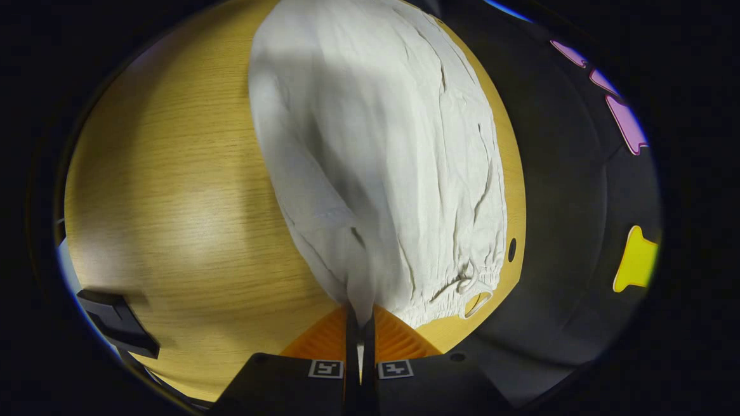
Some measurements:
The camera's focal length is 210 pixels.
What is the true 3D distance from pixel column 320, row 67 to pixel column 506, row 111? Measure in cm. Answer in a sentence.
The straight-line distance between pixel column 320, row 67 and pixel column 506, row 111 is 55.5 cm.
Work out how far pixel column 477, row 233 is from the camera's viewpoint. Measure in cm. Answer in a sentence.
The z-distance from the camera to pixel column 477, row 233 is 22.9 cm.
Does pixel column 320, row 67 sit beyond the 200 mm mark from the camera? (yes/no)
No.
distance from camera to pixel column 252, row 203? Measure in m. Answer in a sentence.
From the lens, pixel column 252, row 203 is about 0.100 m away.
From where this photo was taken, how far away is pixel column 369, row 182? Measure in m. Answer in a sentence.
From the viewpoint of this photo, pixel column 369, row 182 is 0.144 m away.
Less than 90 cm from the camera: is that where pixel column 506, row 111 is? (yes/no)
Yes.
